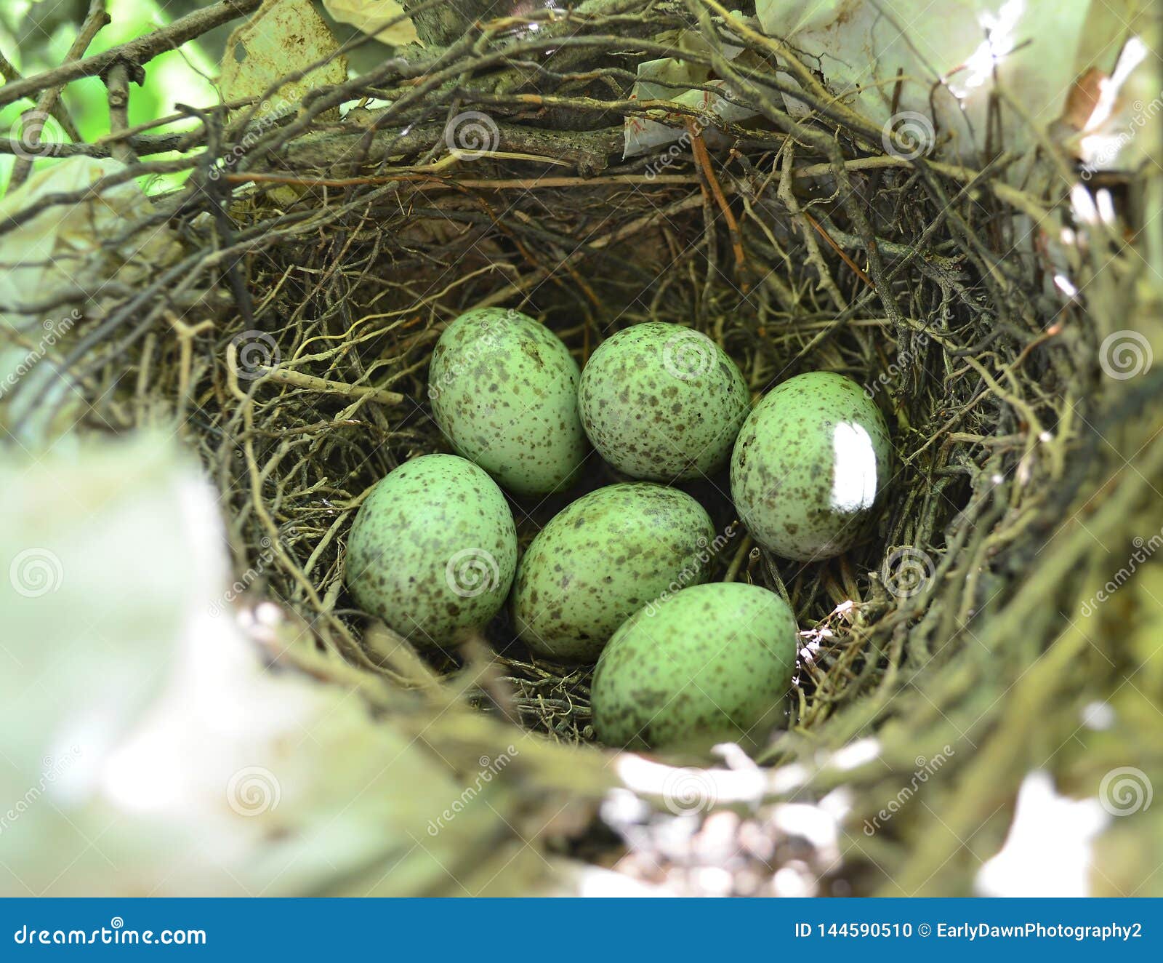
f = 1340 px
the green speckled egg seen at <606, 565> real-world length: 2.7 centimetres.
measured depth of the green speckled egg seen at <606, 565>: 16.2 centimetres.
